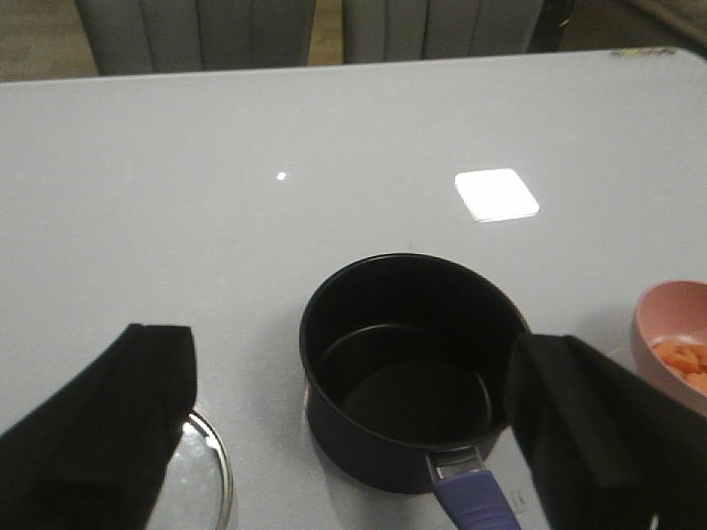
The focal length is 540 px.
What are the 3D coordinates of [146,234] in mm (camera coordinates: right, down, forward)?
(-216, -6, 564)

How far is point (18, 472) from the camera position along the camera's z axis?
0.067 m

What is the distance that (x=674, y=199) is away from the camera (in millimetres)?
681

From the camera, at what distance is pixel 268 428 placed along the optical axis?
419 millimetres

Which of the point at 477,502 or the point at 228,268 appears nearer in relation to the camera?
the point at 477,502

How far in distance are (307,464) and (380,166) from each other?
39.1 cm

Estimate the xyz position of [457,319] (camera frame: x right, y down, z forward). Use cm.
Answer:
(8.7, 6.7, 45.7)

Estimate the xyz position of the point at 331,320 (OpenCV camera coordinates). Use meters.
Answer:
(-0.019, 0.067, 0.452)

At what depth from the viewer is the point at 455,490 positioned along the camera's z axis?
318 mm

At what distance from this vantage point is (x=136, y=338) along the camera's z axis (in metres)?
0.096

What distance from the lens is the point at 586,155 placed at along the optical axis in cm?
74.0

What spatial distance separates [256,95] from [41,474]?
2.521 feet

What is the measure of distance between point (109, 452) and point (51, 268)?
0.517 metres

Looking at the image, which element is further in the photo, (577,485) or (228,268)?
(228,268)

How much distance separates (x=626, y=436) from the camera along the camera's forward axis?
0.077 m

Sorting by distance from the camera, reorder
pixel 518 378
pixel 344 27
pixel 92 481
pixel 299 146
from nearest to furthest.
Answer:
pixel 92 481 < pixel 518 378 < pixel 299 146 < pixel 344 27

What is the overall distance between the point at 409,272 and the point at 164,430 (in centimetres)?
37.1

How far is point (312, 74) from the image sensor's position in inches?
33.43

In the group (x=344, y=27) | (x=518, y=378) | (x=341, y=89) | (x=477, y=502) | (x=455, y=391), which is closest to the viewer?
(x=518, y=378)

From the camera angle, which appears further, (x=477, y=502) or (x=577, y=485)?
(x=477, y=502)

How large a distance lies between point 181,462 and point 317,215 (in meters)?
0.294

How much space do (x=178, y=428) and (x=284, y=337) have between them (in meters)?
0.390

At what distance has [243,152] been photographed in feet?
2.243
